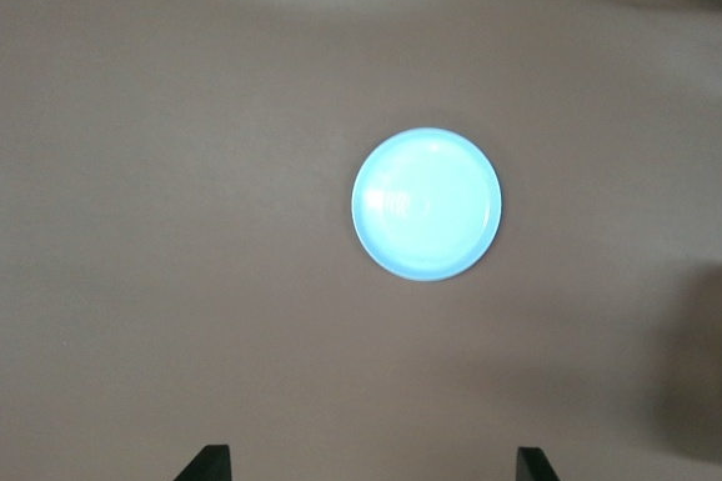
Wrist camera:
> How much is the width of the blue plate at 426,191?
About 18.3 cm.
